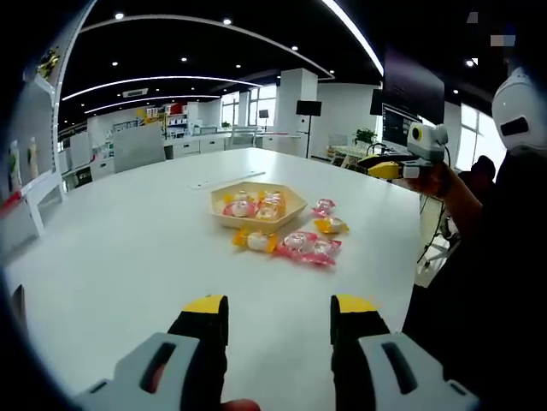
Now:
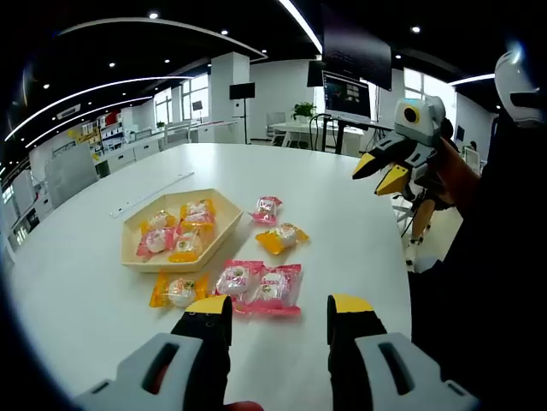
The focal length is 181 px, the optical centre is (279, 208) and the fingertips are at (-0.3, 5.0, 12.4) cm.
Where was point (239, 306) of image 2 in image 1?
[297, 255]
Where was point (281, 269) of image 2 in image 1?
[328, 241]
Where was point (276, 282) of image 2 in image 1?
[324, 245]
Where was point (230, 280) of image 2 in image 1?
[294, 238]
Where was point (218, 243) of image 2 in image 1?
[289, 217]
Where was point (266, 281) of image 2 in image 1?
[317, 243]
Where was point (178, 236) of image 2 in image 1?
[258, 209]
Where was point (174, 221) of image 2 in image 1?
[254, 200]
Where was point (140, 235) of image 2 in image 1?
[224, 204]
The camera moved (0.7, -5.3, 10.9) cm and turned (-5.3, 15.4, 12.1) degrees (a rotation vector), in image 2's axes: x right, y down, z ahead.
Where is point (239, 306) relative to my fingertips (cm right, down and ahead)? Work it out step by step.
In image 1: (297, 255)
Lens distortion: too large to triangulate
Depth by eye ~ 15.6 cm
Right of the camera ~ -3.9 cm
Down from the camera ~ 9.7 cm
From the fingertips = (right, down, depth) - fingertips = (-3.9, 9.7, 15.6) - (-0.3, 5.0, 12.4) = (-3.6, 4.7, 3.2) cm
Would the fingertips close on that exact spot? no
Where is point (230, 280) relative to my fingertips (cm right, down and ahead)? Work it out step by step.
In image 1: (294, 238)
Lens distortion: too large to triangulate
Depth by eye ~ 17.4 cm
Right of the camera ~ -5.1 cm
Down from the camera ~ 7.5 cm
From the fingertips = (right, down, depth) - fingertips = (-5.1, 7.5, 17.4) - (-0.3, 5.0, 12.4) = (-4.8, 2.5, 5.0) cm
Would the fingertips close on that exact spot? no
